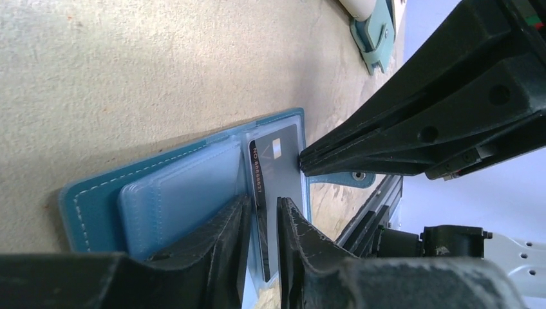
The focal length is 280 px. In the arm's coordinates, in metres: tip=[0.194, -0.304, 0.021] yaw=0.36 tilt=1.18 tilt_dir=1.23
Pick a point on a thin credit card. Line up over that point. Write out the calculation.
Thin credit card: at (273, 149)
Going straight down, the gripper lands at: (256, 200)
Gap right in the image ≈ 0.017 m
Gap up in the image ≈ 0.027 m
Image right, in the arm's axes = (cos(yaw), sin(yaw)) = (cos(0.36), sin(0.36)) = (0.936, 0.352)
Image up, in the arm's axes = (-sin(yaw), cos(yaw)) = (-0.352, 0.936)
Move = gap right × image right + gap up × image up = 0.017 × (0.936, 0.352) + 0.027 × (-0.352, 0.936) = (0.006, 0.031) m
Goal = tip + move = (0.194, -0.304) + (0.006, 0.031) = (0.200, -0.273) m
Length of the move = √(0.006² + 0.031²) = 0.032 m
Lined up already (within 0.02 m)? 0.032 ≥ 0.02, so no
